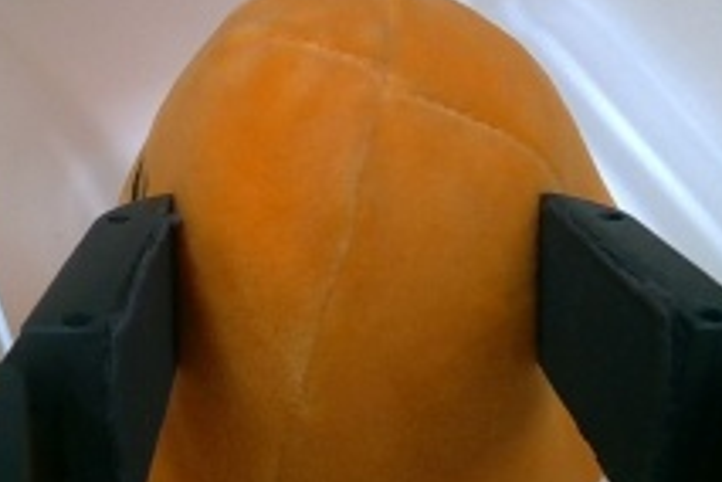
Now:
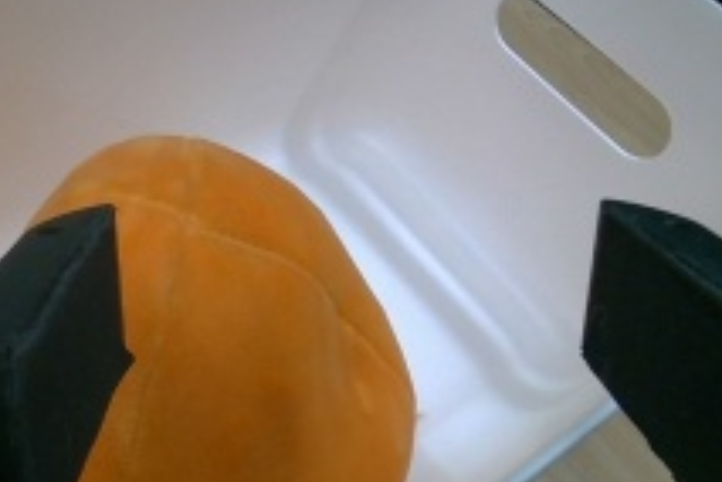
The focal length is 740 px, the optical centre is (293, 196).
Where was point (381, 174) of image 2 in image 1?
[589, 42]
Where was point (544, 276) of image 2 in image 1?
out of view
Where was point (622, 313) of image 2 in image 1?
on the gripper
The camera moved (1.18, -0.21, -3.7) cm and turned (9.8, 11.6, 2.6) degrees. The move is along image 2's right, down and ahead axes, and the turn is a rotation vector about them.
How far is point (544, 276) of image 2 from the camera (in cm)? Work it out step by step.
Same point in image 1: out of view, so can't triangulate
Estimated depth ≈ 30.9 cm
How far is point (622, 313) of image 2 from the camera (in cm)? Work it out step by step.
Same point in image 1: it moves with the camera, so can't triangulate
Estimated depth ≈ 9.0 cm
